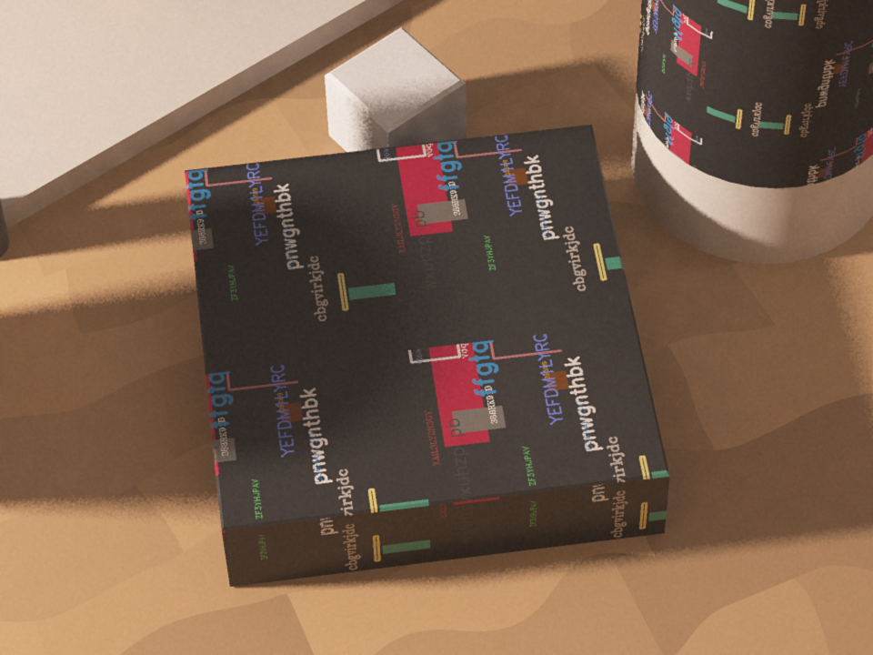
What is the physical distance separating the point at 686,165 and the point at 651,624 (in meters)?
0.16

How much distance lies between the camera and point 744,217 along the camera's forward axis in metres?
0.90

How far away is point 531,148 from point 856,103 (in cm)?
11.1

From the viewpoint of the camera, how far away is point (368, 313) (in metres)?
0.86

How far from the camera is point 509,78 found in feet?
3.17

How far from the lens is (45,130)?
37.04 inches

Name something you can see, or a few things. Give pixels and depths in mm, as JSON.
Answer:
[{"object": "box", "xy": [421, 357], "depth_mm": 852}]

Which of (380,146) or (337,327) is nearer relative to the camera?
(337,327)

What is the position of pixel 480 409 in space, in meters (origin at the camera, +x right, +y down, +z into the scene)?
(0.014, 0.025, 0.840)

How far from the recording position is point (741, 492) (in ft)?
2.82

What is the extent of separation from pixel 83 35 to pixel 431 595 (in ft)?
0.85

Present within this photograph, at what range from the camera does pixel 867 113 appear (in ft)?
2.85

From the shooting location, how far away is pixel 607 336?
0.86 meters

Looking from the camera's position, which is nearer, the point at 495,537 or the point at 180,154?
the point at 495,537

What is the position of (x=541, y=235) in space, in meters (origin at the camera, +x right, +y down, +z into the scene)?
(0.034, -0.030, 0.880)

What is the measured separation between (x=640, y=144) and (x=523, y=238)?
0.208 feet

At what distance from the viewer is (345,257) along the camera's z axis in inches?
34.49
